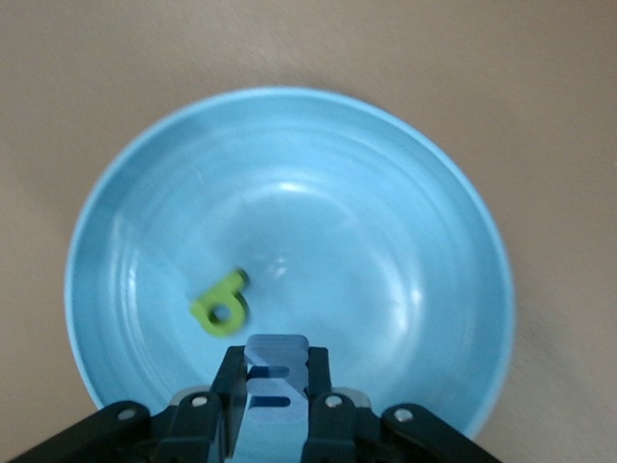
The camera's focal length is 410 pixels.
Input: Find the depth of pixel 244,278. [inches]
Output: 7.8 inches
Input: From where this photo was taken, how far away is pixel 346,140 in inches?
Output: 7.0 inches
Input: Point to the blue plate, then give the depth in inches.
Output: 130,217, 7.4 inches
